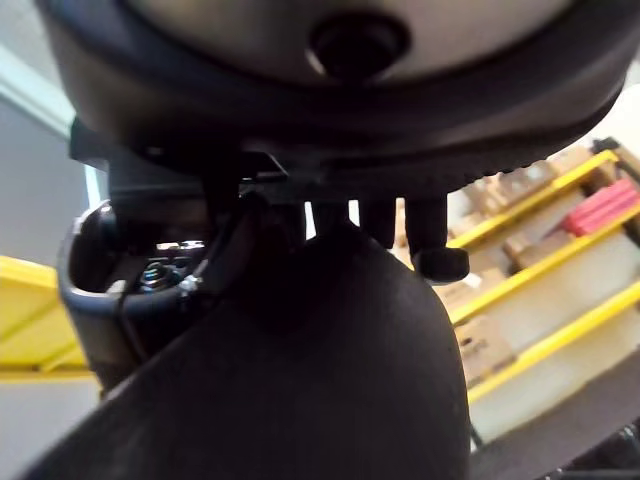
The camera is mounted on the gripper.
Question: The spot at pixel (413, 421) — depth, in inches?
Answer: 2.5 inches

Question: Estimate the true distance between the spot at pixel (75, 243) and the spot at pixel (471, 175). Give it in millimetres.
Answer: 93 millimetres

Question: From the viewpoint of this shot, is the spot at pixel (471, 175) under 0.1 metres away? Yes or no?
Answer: yes

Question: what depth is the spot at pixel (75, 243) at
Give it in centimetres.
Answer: 6.7 centimetres

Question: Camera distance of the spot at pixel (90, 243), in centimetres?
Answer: 6.8 centimetres

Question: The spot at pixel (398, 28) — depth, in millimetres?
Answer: 44 millimetres

